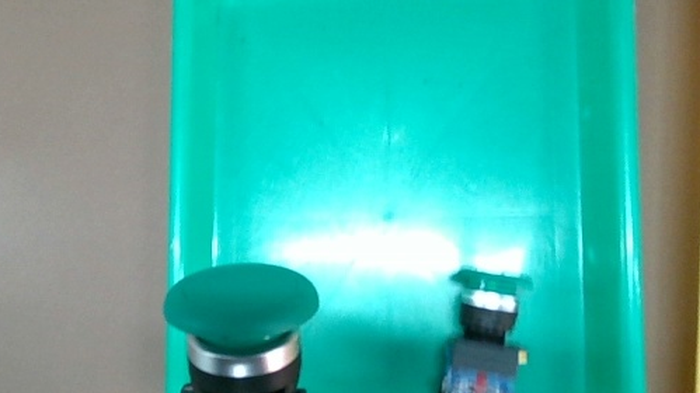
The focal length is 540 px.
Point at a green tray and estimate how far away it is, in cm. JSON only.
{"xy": [404, 97], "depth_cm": 31.8}
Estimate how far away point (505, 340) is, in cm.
28.7
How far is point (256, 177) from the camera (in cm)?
33.0
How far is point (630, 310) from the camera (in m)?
0.27
